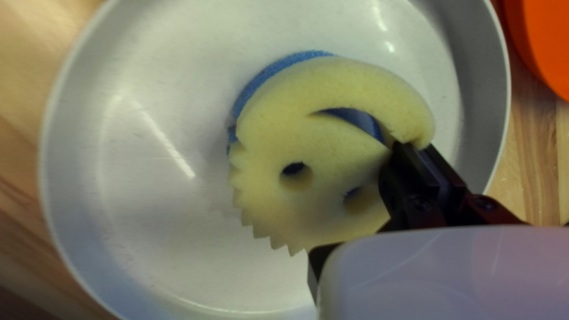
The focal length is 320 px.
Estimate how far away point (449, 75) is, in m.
0.191
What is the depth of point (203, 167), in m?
0.170
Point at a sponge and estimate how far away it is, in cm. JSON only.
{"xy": [332, 142], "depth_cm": 13.9}
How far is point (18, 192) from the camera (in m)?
0.152
